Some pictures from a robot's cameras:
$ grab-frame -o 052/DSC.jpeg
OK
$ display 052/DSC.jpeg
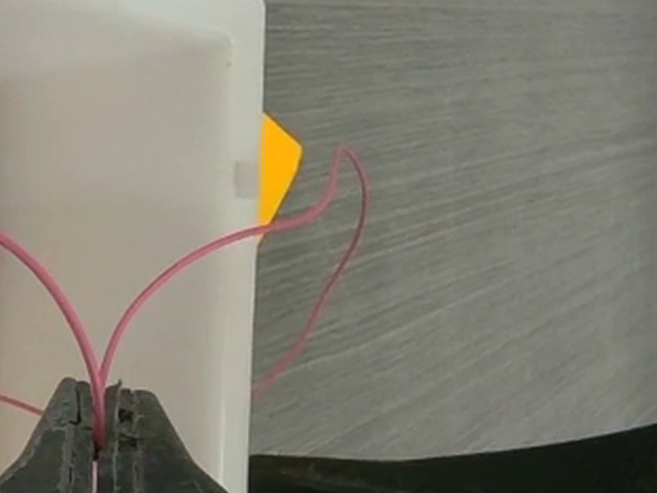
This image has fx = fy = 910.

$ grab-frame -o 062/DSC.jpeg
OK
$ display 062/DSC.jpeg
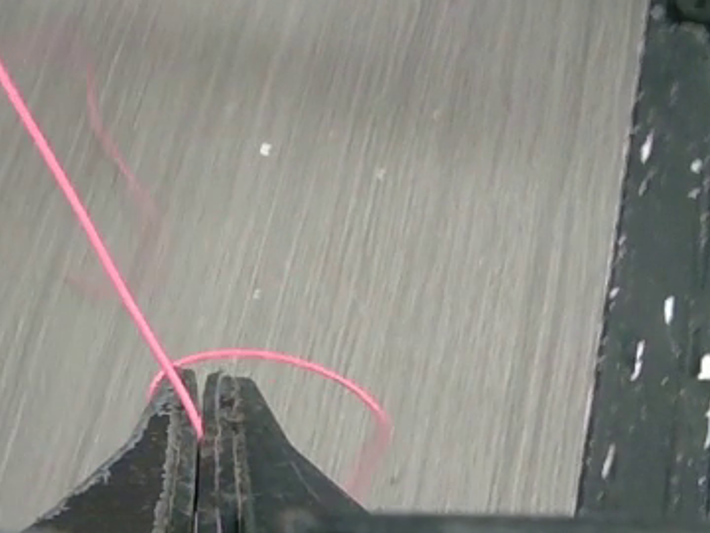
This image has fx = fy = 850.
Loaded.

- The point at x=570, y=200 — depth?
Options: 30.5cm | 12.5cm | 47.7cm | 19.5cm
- 47.7cm
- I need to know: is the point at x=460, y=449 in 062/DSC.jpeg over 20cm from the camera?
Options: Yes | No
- Yes
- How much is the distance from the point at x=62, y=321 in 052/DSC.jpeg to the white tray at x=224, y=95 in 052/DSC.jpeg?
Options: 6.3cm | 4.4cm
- 6.3cm
